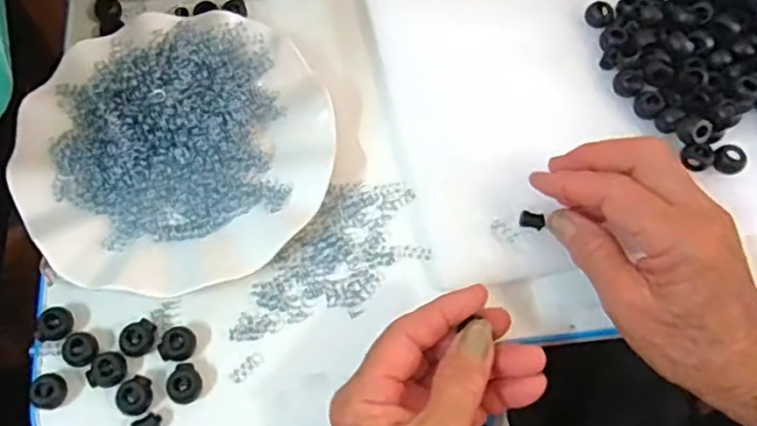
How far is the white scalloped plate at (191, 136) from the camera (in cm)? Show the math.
Edge pixels: (11, 155), (336, 153)
Actual size ≈ 19.5 cm
Size in the image = sqrt((336 - 11)^2 + (155 - 153)^2) = 325 px
Focal length ≈ 650 px
Depth = focal length * actual size / size in the image = 650 * 19.5 / 325 = 39.0 cm
